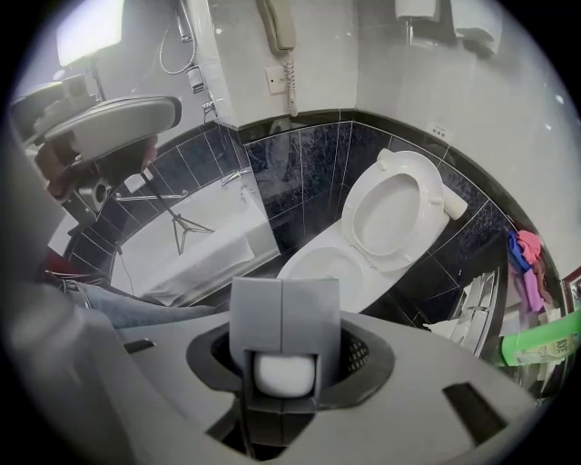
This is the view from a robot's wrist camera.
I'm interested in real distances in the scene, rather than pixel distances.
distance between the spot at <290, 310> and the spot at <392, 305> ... 1090 mm
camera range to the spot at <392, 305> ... 771 mm
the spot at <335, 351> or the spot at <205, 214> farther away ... The spot at <205, 214>
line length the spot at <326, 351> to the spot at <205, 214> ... 1162 mm
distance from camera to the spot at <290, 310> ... 75 mm
